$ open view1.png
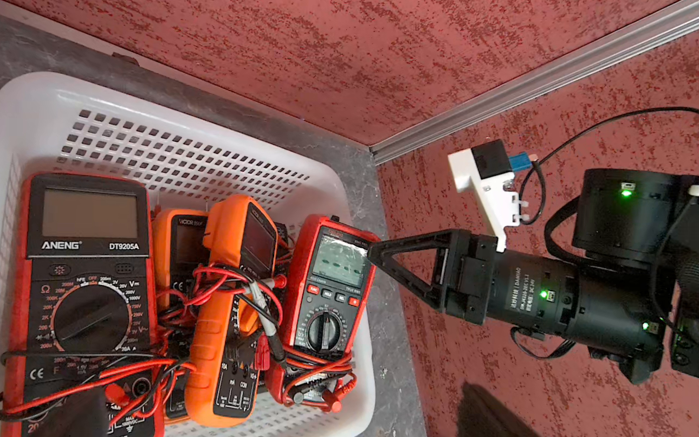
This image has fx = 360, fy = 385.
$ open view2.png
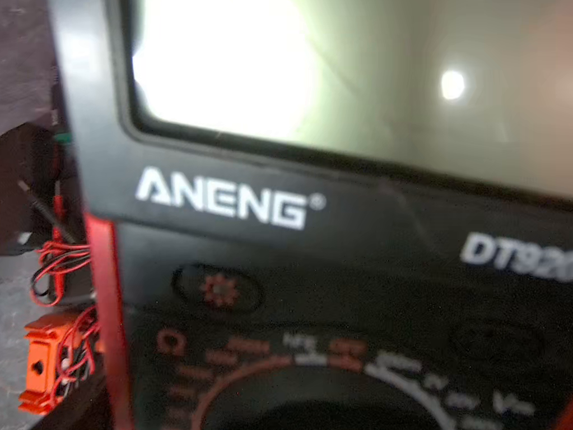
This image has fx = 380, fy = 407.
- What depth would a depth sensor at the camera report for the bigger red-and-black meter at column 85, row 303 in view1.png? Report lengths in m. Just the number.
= 0.214
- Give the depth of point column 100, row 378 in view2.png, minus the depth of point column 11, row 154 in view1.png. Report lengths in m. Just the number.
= -0.086
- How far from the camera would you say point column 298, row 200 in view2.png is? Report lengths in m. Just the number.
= 0.052
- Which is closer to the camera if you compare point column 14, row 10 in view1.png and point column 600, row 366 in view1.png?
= point column 14, row 10 in view1.png
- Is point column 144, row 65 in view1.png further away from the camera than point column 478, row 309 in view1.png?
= Yes
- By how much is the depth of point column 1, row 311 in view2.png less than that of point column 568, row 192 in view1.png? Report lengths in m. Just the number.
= 0.195
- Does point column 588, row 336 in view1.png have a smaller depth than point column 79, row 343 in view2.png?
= Yes
